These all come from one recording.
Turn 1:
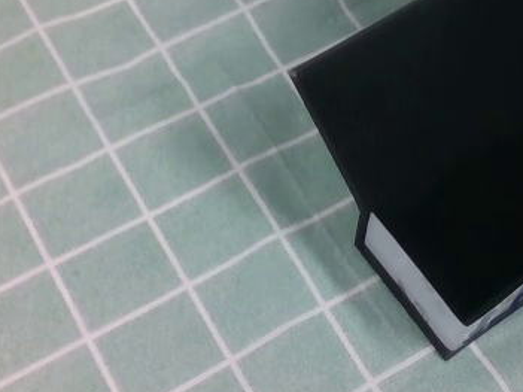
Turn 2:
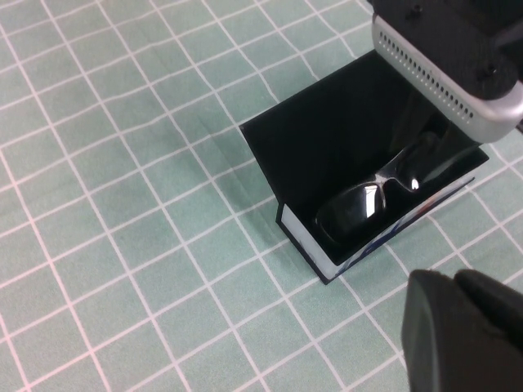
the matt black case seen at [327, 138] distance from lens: 38.7 centimetres
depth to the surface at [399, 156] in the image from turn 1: 37.9 centimetres
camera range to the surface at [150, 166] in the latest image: 42.6 centimetres
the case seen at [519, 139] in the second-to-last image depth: 39.5 centimetres
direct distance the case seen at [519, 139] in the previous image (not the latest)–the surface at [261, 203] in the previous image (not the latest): 12.0 centimetres
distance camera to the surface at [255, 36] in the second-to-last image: 46.1 centimetres
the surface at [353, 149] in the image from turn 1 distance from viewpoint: 37.3 centimetres
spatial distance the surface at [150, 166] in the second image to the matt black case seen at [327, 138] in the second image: 15.3 centimetres
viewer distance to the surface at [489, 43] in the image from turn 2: 22.0 centimetres
